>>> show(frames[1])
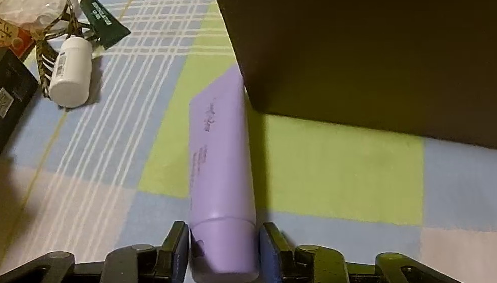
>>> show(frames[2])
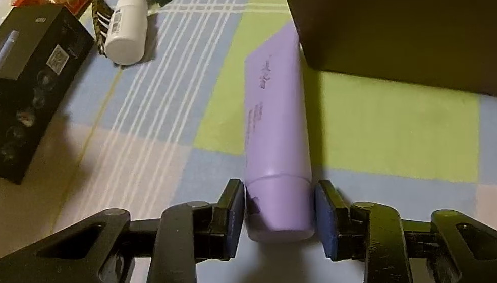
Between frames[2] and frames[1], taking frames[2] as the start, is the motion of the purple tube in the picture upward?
No
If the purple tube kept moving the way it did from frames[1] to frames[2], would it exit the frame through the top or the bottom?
The top
